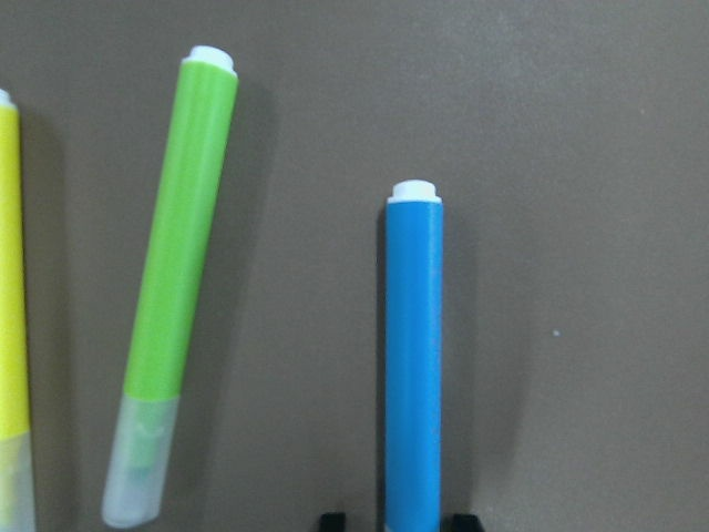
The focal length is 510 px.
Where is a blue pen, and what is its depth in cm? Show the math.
Pixel: (414, 207)
Edges: (387, 356), (440, 356)
Apparent span = 440 - 387 = 53 px
Physical span: about 1.5 cm
Distance = focal length * physical span / apparent span = 510 * 1.5 / 53 = 14.4 cm
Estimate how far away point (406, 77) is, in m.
0.150
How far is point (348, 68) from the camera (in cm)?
15.0
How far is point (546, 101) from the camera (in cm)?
15.1
